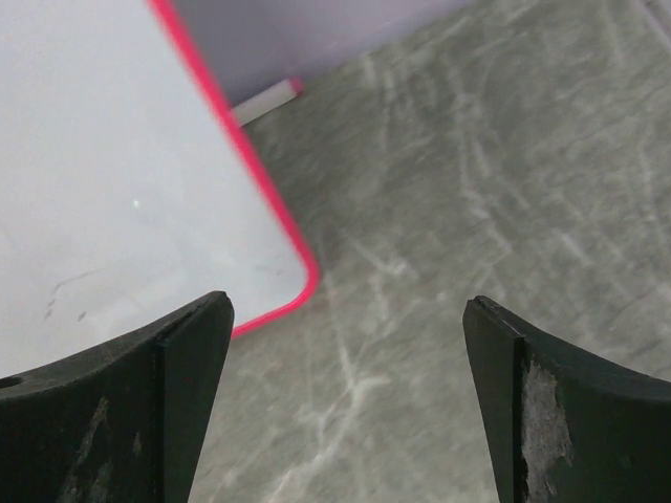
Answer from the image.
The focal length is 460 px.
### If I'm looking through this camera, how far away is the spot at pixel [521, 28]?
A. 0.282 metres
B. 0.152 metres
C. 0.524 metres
A

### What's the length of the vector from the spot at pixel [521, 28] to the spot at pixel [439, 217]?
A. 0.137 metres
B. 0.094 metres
A

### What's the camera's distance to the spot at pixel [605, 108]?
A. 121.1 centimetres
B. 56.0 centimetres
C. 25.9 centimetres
C

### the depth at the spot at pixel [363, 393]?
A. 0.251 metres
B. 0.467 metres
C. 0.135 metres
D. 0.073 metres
A

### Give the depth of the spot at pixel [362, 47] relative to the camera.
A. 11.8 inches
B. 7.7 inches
A

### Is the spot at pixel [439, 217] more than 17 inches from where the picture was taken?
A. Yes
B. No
B

